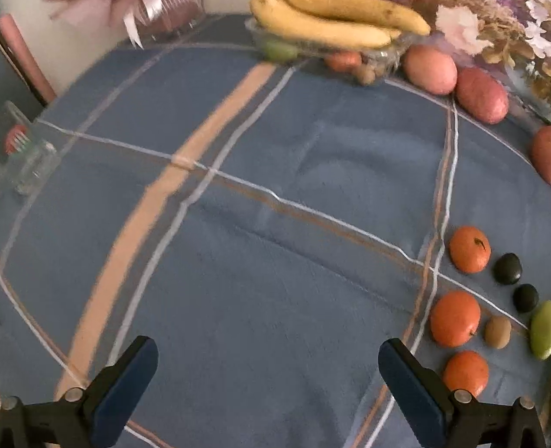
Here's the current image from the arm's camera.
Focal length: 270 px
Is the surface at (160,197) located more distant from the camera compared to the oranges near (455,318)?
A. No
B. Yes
B
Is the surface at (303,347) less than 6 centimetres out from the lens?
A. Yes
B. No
B
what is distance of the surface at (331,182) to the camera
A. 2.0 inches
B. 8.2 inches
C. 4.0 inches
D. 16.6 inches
B
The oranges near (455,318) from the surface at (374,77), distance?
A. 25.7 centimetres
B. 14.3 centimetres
A
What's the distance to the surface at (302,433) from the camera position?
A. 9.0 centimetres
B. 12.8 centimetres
B
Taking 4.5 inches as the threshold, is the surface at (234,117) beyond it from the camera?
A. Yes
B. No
A
